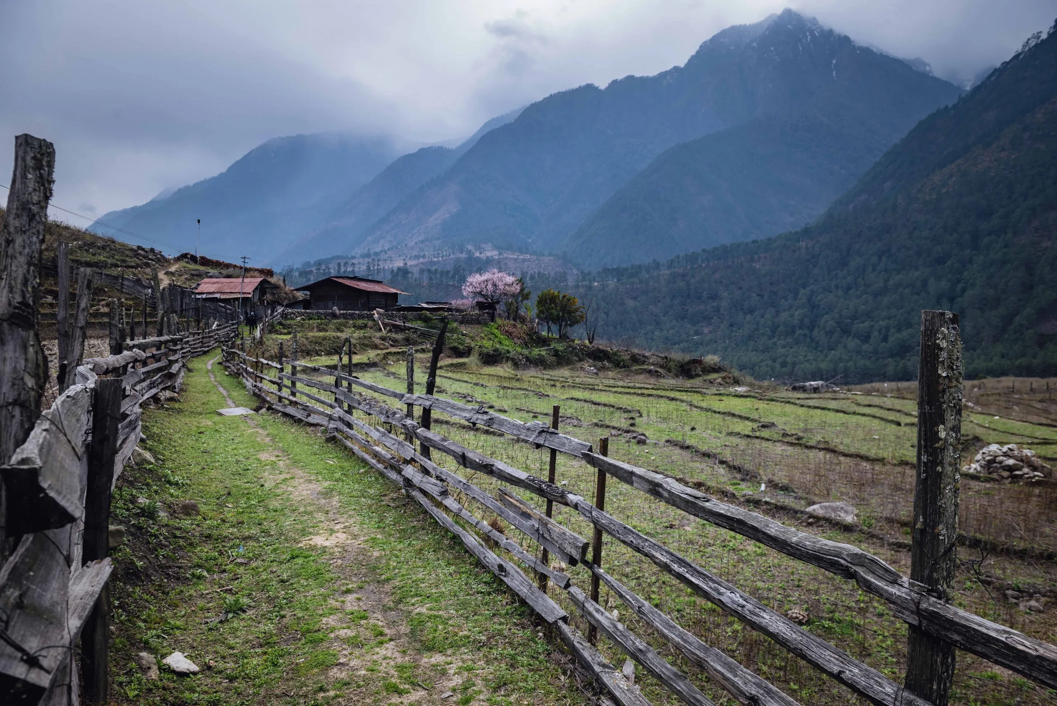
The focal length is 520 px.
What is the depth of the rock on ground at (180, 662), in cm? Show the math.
Endpoints: (169, 655), (195, 673)
Real span: about 24.4 cm
Span in the image = sqrt((195 - 169)^2 + (673 - 655)^2) = 32 px
Distance from the camera = focal length * real span / span in the image = 520 * 24.4 / 32 = 396.5 cm
